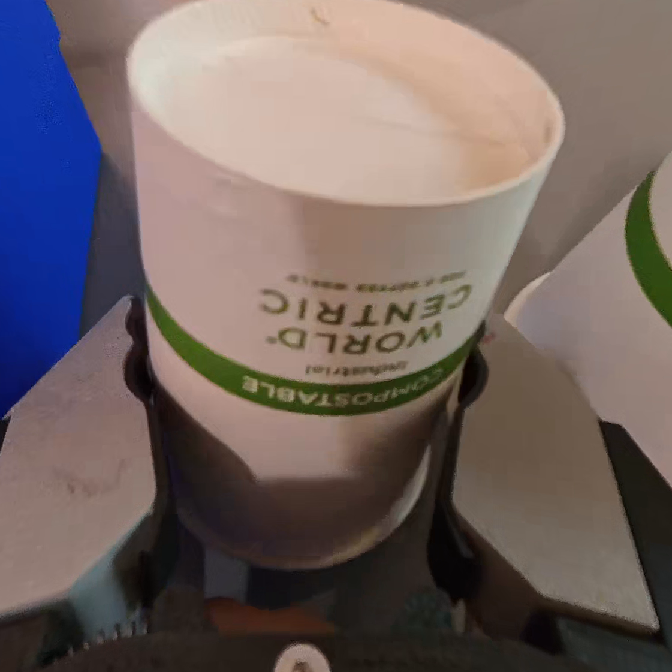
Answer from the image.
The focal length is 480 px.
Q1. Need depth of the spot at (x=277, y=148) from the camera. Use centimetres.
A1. 6.1 centimetres

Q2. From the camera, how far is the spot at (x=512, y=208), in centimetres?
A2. 6.4 centimetres

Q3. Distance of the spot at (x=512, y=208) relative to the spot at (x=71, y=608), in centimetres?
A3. 7.6 centimetres

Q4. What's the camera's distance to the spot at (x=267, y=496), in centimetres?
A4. 9.8 centimetres

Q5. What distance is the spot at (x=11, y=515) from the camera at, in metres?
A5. 0.067 metres

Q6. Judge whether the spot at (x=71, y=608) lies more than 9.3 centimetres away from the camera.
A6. No

